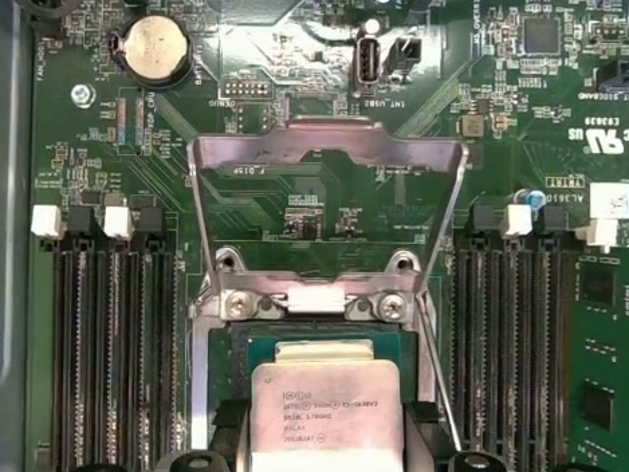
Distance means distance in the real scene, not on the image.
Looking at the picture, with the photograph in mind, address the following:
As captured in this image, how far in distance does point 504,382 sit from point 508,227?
0.051 metres

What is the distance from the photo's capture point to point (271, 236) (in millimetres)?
167

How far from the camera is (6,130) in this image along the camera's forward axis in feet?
0.504

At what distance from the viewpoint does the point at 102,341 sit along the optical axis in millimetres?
163

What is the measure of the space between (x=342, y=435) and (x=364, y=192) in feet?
0.238

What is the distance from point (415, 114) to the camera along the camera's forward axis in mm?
169

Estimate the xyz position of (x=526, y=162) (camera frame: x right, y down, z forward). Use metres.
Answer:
(0.068, -0.023, 0.171)

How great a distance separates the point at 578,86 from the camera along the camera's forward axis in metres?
0.171

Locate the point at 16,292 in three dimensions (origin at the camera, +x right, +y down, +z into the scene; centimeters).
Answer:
(-9.1, 1.7, 15.9)

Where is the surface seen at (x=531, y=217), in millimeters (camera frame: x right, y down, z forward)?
(64, -5, 158)

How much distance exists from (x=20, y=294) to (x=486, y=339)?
0.475 feet

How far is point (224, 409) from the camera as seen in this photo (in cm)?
14.9

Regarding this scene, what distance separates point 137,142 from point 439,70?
99 millimetres

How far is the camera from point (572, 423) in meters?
0.163

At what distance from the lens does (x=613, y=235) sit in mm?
151

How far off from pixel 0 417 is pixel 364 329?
111mm

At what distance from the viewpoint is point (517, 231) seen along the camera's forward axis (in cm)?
15.4
